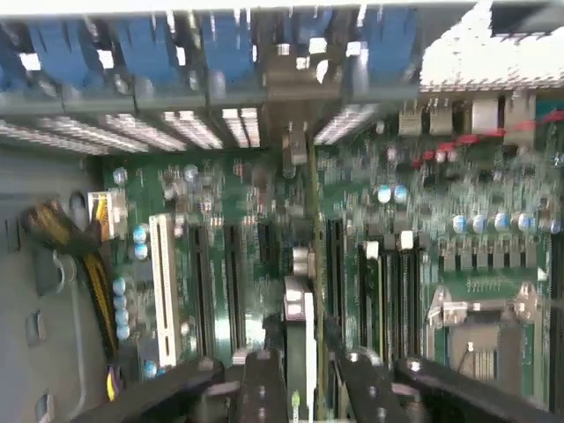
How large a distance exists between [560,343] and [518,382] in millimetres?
37

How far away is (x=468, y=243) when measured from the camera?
8.54 inches

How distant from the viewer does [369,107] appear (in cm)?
11.5

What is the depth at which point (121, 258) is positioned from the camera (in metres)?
0.210

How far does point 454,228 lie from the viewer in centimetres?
21.5

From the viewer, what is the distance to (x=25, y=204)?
0.150 meters

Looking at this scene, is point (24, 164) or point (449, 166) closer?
point (24, 164)

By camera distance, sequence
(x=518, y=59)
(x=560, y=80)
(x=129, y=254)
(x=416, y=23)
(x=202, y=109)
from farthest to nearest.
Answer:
(x=129, y=254)
(x=560, y=80)
(x=518, y=59)
(x=202, y=109)
(x=416, y=23)

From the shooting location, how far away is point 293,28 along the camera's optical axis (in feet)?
0.302

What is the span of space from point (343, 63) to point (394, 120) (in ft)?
0.369

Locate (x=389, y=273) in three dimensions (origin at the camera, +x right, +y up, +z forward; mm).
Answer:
(66, -36, 213)

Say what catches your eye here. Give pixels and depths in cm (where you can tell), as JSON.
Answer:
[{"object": "green motherboard", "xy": [221, 195], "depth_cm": 21.0}, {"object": "gpu", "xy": [299, 308]}]

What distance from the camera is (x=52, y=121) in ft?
0.363

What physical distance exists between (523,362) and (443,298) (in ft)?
0.229

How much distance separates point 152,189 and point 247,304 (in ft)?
0.299

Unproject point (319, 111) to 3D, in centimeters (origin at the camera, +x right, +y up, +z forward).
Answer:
(1.3, 3.5, 11.7)

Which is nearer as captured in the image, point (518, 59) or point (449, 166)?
point (518, 59)

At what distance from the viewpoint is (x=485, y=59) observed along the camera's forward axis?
13.4 centimetres
